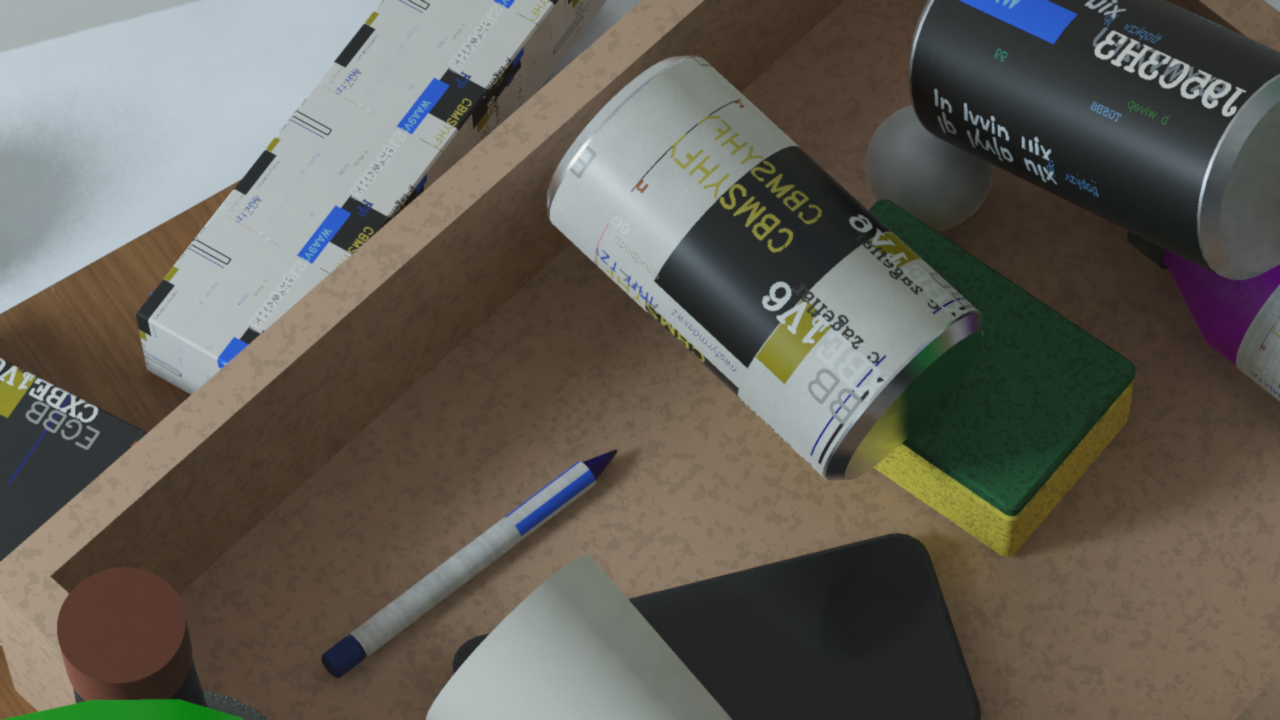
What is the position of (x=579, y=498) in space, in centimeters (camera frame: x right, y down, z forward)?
(-1.8, 4.2, 150.1)

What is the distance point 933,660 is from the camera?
1.464 metres

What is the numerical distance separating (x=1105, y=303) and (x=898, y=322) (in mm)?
136

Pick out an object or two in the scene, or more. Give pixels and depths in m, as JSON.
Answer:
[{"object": "ball", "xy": [925, 172], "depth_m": 1.514}, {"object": "pen", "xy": [464, 565], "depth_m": 1.481}]

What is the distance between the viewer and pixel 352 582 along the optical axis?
4.884 ft

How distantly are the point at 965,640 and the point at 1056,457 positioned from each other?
61mm

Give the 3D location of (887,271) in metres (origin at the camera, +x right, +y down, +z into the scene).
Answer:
(0.071, -0.025, 1.424)

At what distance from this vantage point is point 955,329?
4.662ft

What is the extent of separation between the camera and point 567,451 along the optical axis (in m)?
1.509

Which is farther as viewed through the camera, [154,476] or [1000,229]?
[1000,229]

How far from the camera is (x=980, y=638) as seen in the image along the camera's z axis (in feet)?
4.845

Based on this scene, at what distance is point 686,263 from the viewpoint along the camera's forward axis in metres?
1.429

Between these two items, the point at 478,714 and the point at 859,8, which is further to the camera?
the point at 859,8

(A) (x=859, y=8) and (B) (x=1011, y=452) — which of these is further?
(A) (x=859, y=8)

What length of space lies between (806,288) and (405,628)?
0.549 ft

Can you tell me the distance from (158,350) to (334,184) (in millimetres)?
74

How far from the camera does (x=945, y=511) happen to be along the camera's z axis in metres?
1.491

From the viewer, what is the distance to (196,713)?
3.006 ft
